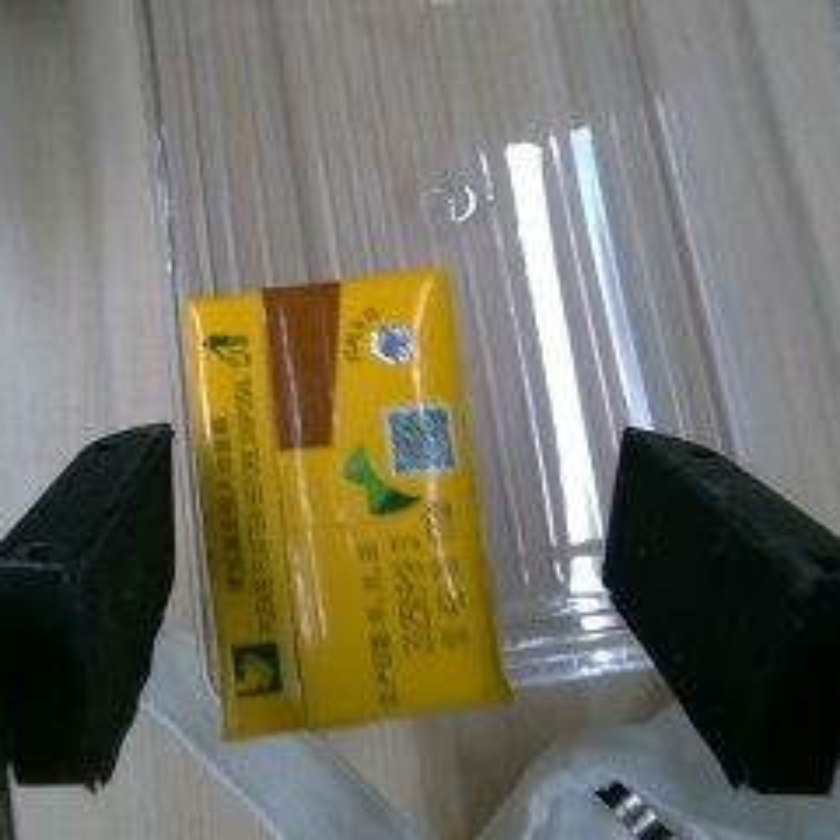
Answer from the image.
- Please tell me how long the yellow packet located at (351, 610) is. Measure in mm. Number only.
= 61
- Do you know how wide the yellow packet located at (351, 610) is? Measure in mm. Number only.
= 38
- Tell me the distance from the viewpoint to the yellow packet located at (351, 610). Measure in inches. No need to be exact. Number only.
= 4
